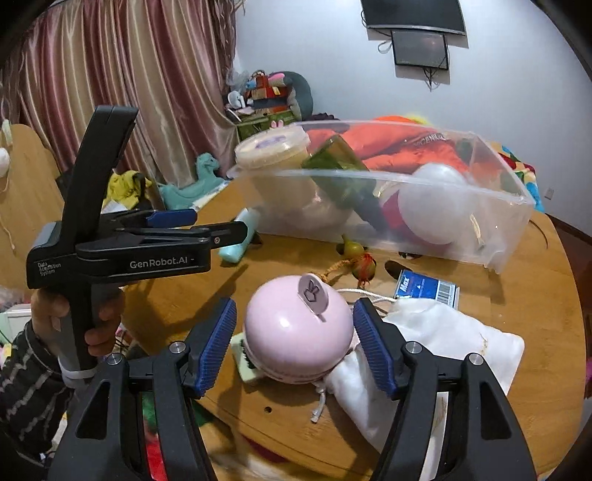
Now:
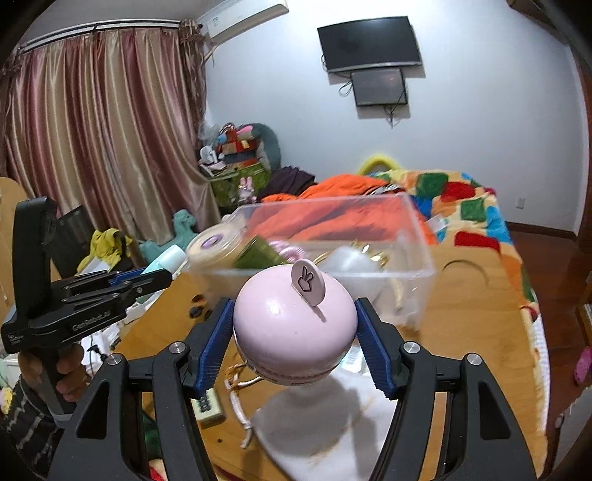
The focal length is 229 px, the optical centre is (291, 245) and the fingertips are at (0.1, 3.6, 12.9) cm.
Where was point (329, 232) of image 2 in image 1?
[388, 165]
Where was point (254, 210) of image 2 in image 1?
[310, 126]
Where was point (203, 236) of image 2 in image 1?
[257, 140]
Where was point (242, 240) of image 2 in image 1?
[310, 143]
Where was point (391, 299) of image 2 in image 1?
[472, 237]
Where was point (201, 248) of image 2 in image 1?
[257, 148]
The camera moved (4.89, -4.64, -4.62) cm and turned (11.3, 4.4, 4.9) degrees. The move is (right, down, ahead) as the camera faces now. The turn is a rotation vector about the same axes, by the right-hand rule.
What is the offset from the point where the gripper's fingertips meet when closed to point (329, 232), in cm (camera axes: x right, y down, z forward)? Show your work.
In image 1: (388, 165)
Lens distortion: too large to triangulate
Depth by eye: about 34.3 cm
Right of the camera = (x - centre x) * depth / focal length = (329 - 291) * 34.3 / 229 = 5.7 cm
Down from the camera = (y - centre y) * depth / focal length = (232 - 245) * 34.3 / 229 = -1.9 cm
Offset = (right, down, depth) - fingertips = (5.7, -1.9, 34.3) - (0.1, 3.6, 12.9) = (5.6, -5.5, 21.4) cm
Would the fingertips close on that exact spot? no
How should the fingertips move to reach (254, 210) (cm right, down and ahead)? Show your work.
In image 1: (310, 126)
Lens distortion: too large to triangulate
Depth by eye: about 35.6 cm
Right of the camera = (x - centre x) * depth / focal length = (254 - 291) * 35.6 / 229 = -5.8 cm
Down from the camera = (y - centre y) * depth / focal length = (210 - 245) * 35.6 / 229 = -5.4 cm
Offset = (right, down, depth) - fingertips = (-5.8, -5.4, 35.6) - (0.1, 3.6, 12.9) = (-5.9, -9.0, 22.7) cm
Would the fingertips close on that exact spot? no
